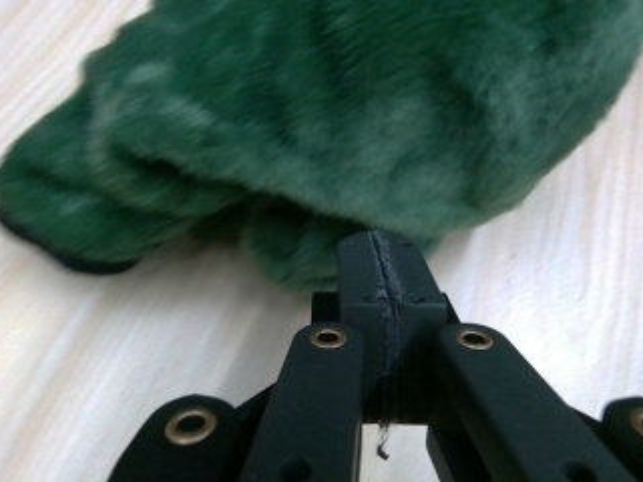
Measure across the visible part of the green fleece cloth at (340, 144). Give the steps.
True span ≈ 15.2 cm
Endpoints: (15, 144), (575, 144)
Span in pixels = 575 - 15 = 560 px
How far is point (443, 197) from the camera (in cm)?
11.4
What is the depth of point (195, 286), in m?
0.15
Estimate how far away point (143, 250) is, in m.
0.13
